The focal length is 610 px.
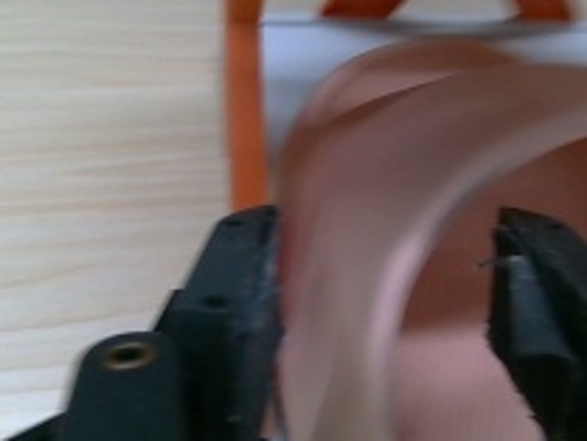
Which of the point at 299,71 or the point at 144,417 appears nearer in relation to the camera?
the point at 144,417

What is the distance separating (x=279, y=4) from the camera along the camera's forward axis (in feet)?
1.117

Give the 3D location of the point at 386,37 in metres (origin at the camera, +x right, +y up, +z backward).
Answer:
(0.046, 0.090, -0.299)

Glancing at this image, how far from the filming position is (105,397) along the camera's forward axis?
0.062 metres

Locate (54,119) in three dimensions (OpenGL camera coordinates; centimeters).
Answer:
(-9.5, 4.1, -25.2)

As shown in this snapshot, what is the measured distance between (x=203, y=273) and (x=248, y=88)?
0.058 metres

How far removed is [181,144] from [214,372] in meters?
0.179

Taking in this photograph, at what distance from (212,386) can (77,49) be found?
0.858 ft

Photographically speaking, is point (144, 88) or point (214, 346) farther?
point (144, 88)

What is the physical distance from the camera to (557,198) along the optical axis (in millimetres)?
157

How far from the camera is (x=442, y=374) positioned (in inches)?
6.04

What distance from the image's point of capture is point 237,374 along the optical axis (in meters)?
0.073

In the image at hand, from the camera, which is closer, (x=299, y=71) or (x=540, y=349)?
(x=540, y=349)

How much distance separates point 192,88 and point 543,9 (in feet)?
0.605

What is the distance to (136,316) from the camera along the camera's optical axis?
178mm

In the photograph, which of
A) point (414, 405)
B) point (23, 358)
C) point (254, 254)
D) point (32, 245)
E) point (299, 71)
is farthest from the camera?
point (299, 71)

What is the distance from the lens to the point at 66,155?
0.233 meters

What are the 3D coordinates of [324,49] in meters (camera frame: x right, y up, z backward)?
(0.015, 0.080, -0.286)

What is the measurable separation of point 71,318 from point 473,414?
0.370ft

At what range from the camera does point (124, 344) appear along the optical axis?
7.0 centimetres

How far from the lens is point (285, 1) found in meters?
0.345

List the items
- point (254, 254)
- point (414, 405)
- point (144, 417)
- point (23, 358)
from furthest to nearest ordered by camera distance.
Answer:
point (23, 358)
point (414, 405)
point (254, 254)
point (144, 417)

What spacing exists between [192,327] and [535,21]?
30.1 cm
